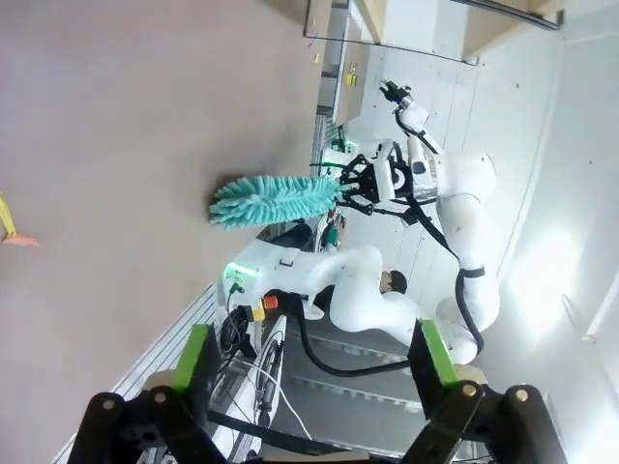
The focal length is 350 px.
the spot at (500, 77) depth (from camera) (meters) = 2.7
the spot at (454, 101) distance from lens (meters) = 3.0
depth at the spot at (389, 231) (meters) = 3.7
farther-by the spot at (474, 124) vs the spot at (162, 34) (meters) = 2.7
farther from camera (the spot at (37, 108) vs the spot at (207, 98)) = spot at (207, 98)
direct distance the spot at (389, 231)–the spot at (162, 34) (meters) = 3.6
